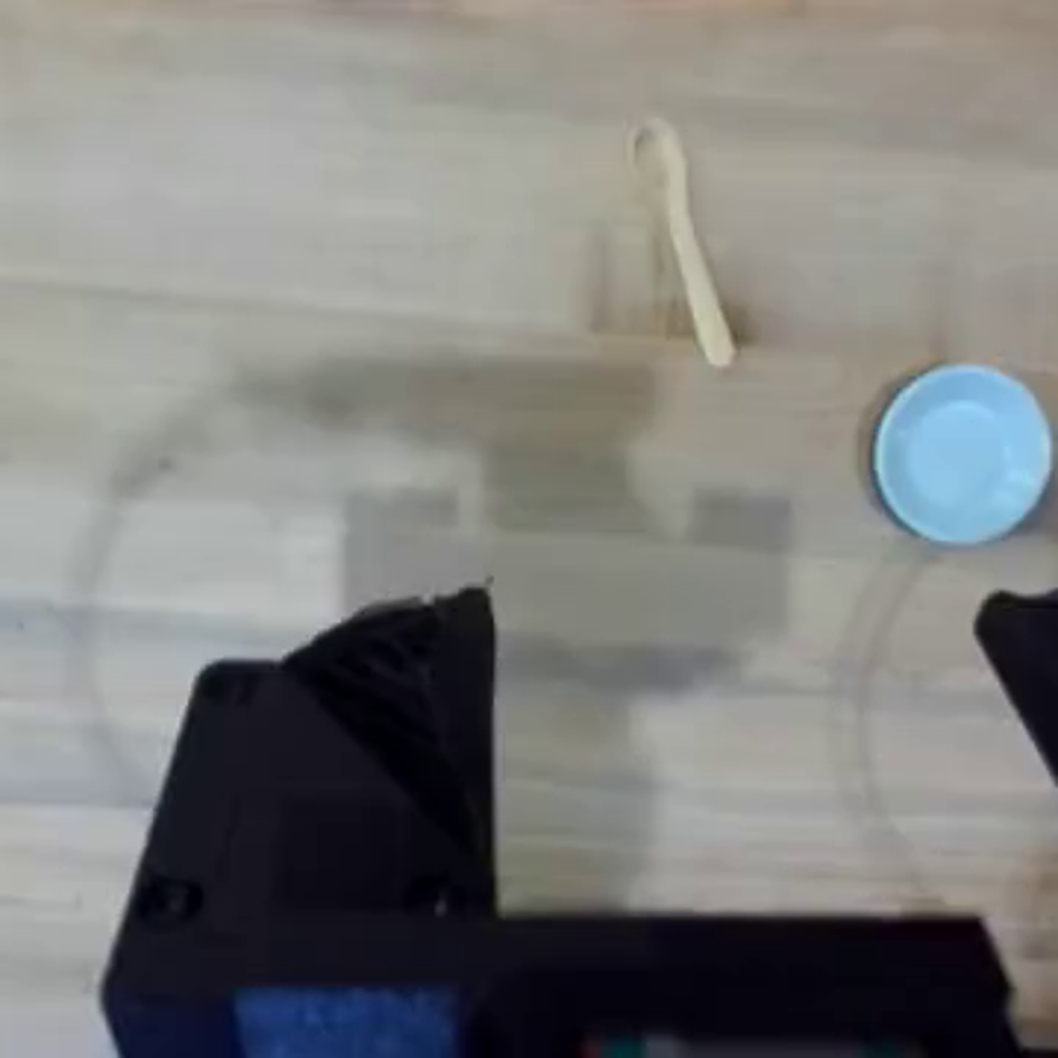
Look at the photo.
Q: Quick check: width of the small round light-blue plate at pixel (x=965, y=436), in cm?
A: approximately 7.9 cm
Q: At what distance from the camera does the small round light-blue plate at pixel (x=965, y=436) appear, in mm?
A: approximately 477 mm
